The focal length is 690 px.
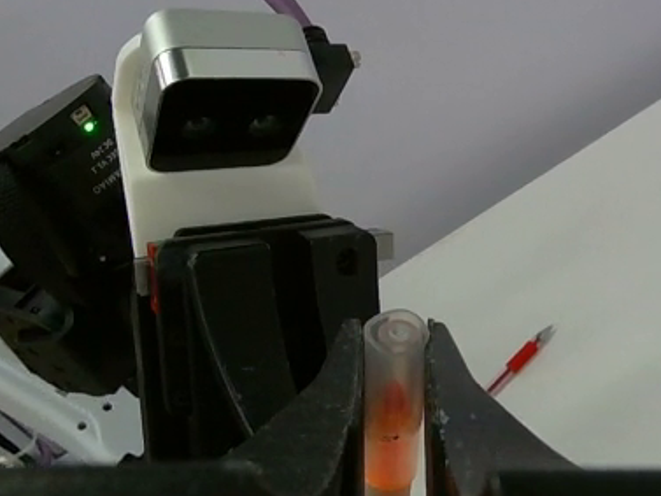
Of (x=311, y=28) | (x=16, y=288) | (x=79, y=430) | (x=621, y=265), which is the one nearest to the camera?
(x=311, y=28)

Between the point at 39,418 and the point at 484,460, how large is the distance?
43.4 cm

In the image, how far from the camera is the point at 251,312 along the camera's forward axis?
18.1 cm

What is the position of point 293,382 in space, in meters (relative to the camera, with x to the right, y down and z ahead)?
(-0.010, 0.038, 0.195)

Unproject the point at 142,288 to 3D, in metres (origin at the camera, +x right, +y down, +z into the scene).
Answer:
(-0.050, 0.011, 0.193)

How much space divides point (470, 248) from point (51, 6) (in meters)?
0.45

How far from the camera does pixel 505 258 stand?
66.6cm

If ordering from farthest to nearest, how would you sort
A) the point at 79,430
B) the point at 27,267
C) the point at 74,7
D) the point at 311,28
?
1. the point at 74,7
2. the point at 79,430
3. the point at 27,267
4. the point at 311,28

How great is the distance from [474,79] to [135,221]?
0.62 metres

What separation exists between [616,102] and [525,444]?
807mm

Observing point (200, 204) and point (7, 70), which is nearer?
point (200, 204)

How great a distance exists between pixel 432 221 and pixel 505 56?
8.13 inches

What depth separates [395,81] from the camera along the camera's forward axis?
72.9 centimetres

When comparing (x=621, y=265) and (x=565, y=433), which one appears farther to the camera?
(x=621, y=265)

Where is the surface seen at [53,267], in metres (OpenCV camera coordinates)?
(-0.102, 0.007, 0.266)

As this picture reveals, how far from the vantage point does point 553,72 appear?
30.02 inches

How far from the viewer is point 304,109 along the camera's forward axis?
0.19 metres

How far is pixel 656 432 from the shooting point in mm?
439

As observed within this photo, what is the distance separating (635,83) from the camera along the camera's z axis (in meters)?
0.79

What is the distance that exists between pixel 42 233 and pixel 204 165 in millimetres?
87

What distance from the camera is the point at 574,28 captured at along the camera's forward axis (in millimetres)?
745

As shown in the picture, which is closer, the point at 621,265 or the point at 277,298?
the point at 277,298

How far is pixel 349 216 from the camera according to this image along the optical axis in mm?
786
